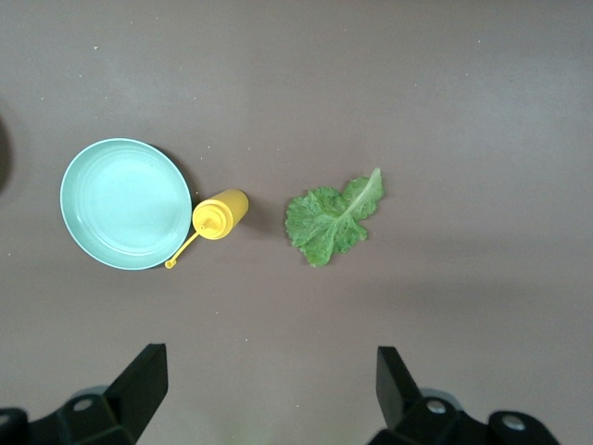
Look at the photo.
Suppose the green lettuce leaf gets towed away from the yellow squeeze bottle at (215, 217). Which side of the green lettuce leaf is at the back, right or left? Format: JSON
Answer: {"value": "left"}
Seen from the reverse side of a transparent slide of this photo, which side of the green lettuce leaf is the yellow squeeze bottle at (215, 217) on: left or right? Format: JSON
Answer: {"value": "right"}
